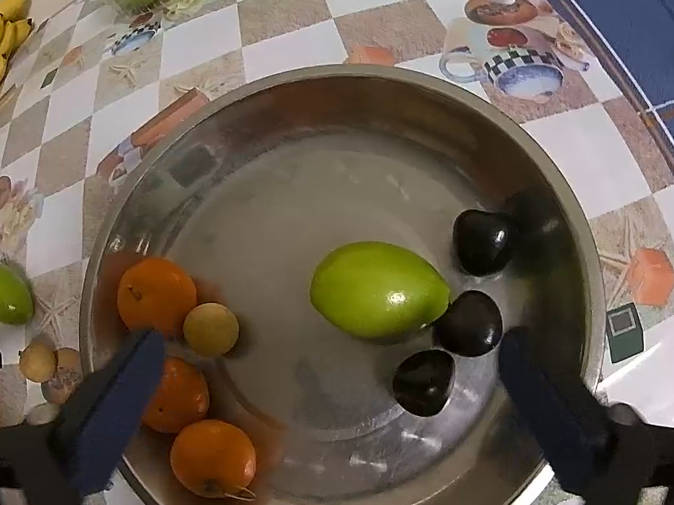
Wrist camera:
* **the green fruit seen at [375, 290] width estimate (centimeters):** 4
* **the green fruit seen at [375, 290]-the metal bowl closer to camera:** green fruit
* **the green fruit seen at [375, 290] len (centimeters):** 5
